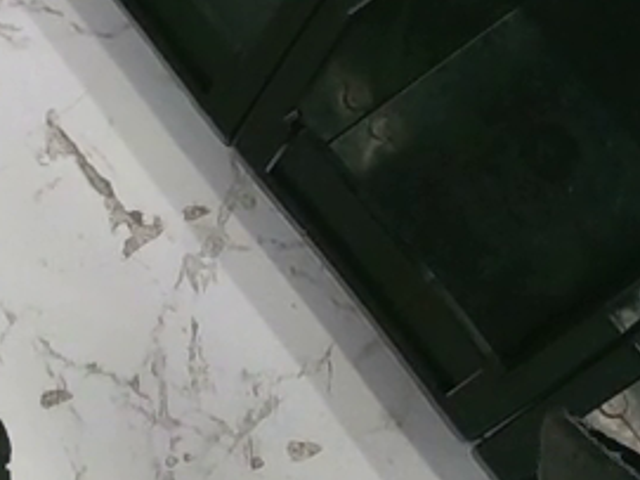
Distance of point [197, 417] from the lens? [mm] 304
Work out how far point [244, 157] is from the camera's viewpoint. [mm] 297
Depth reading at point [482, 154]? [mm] 328
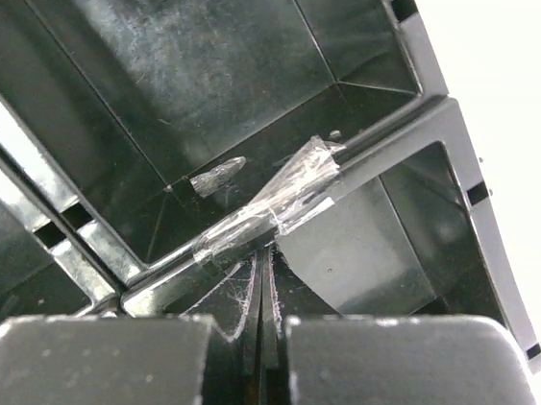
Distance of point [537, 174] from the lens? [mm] 227
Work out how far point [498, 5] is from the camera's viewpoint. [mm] 188
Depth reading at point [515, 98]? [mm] 208
